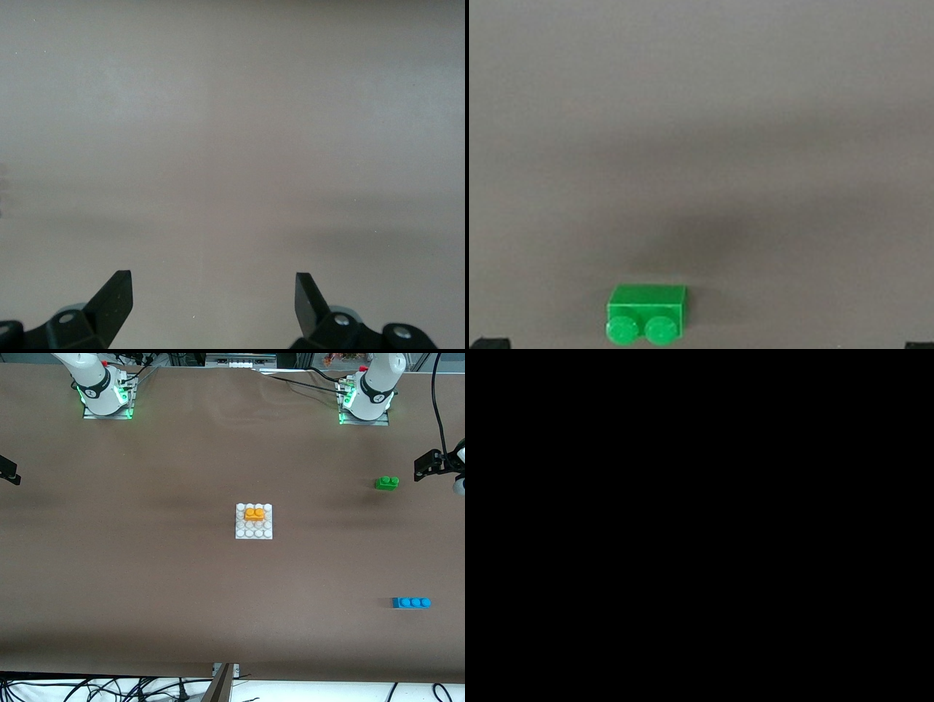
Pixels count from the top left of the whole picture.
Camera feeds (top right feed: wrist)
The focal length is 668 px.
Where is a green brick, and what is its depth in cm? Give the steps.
Position in the image: (646, 315)
Edge pixels: (607, 314), (686, 314)
Size in pixels = 686 - 607 = 79 px
True size ~ 6.6 cm
Distance from the camera = focal length * true size / size in pixels = 668 * 6.6 / 79 = 55.8 cm
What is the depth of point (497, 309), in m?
0.597
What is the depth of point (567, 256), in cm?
58.8
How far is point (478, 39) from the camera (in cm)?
54.9
